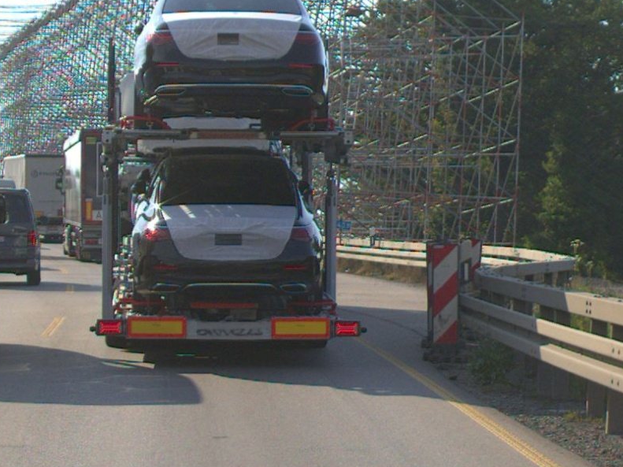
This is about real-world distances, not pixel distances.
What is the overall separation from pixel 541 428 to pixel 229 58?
23.8 feet

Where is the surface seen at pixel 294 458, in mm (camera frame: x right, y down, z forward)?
(-104, 1384, 16691)

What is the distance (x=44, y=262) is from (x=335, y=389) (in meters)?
31.2

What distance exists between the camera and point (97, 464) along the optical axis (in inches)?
639

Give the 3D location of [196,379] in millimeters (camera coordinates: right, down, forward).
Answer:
(-1050, 1327, 24708)

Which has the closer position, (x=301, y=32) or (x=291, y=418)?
(x=291, y=418)

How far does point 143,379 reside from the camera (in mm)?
24579

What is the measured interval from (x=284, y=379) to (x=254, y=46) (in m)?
3.12

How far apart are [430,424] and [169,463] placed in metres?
3.61

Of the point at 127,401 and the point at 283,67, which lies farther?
the point at 283,67

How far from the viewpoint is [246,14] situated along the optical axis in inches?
997

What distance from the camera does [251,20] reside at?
25270 millimetres

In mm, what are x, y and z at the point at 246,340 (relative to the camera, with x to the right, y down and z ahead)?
(-656, 1077, 27287)

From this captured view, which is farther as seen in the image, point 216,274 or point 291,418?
point 216,274

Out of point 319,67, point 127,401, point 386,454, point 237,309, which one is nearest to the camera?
point 386,454

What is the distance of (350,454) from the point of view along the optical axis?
17.0 metres

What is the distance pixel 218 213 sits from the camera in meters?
25.6

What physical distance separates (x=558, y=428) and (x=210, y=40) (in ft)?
23.5

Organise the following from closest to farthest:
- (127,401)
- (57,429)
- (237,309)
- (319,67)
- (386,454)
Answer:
(386,454), (57,429), (127,401), (319,67), (237,309)

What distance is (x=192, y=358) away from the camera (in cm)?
2754

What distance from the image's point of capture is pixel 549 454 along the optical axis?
16959 millimetres

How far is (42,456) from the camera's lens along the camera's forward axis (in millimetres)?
16618

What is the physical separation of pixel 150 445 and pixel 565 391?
6.28 meters
